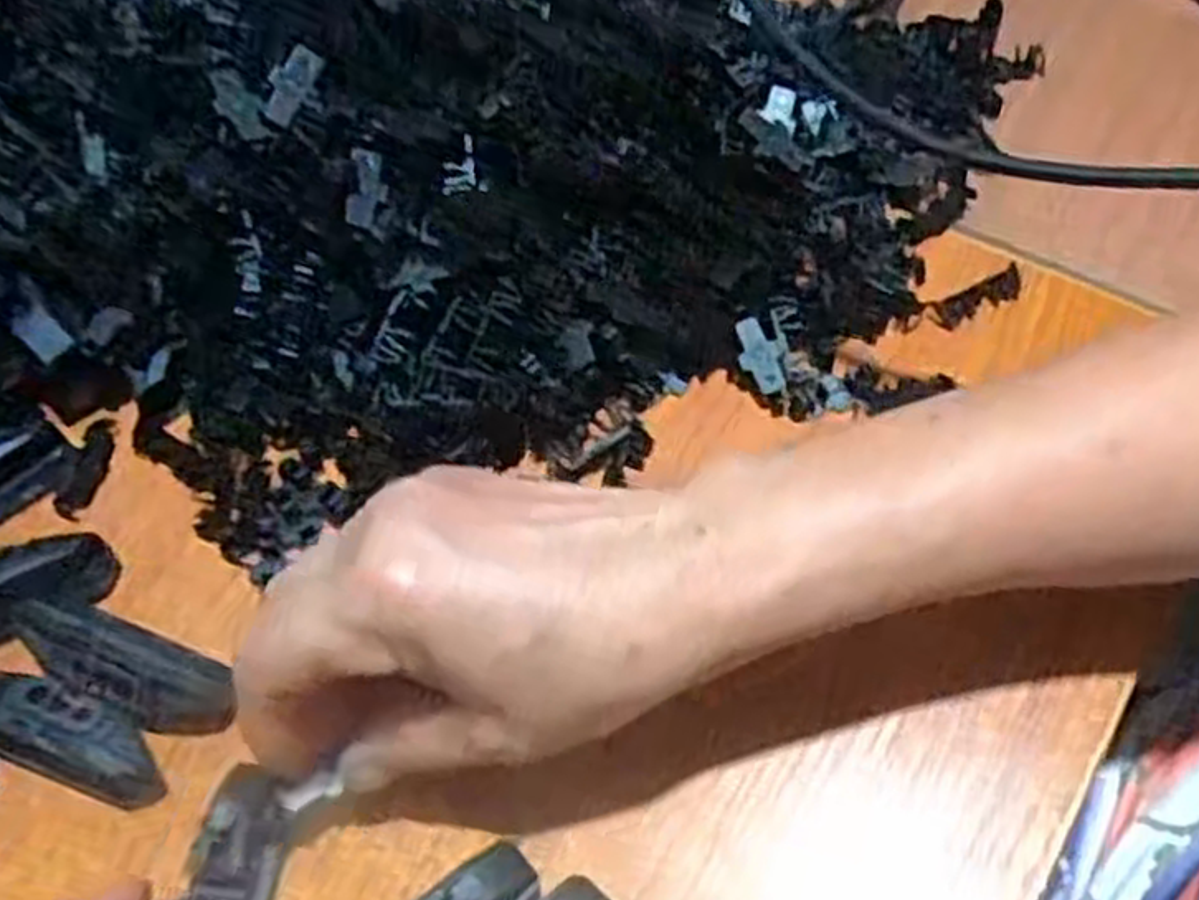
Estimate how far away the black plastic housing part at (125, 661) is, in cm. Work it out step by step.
Edges: (17, 620), (232, 720)
Real span ≈ 7.1 cm
Span in pixels = sqrt((232 - 17)^2 + (720 - 620)^2) = 237 px
Focal length ≈ 1190 px
Distance = focal length * real span / span in pixels = 1190 * 7.1 / 237 = 35.6 cm
